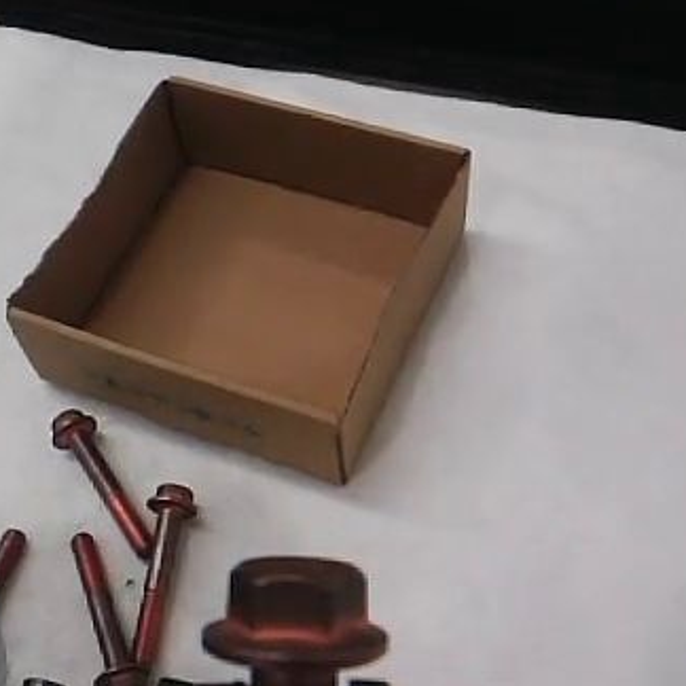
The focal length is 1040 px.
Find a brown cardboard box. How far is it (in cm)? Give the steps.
Location: (174, 401)
Endpoints: (82, 203), (421, 326)
Span in pixels = sqrt((421 - 82)^2 + (326 - 203)^2) = 361 px
True span ≈ 15.6 cm
Depth = focal length * true span / span in pixels = 1040 * 15.6 / 361 = 44.9 cm
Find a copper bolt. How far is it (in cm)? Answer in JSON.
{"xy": [293, 615], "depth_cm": 10.6}
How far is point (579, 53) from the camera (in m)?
0.541
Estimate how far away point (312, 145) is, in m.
0.473
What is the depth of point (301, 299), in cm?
47.0
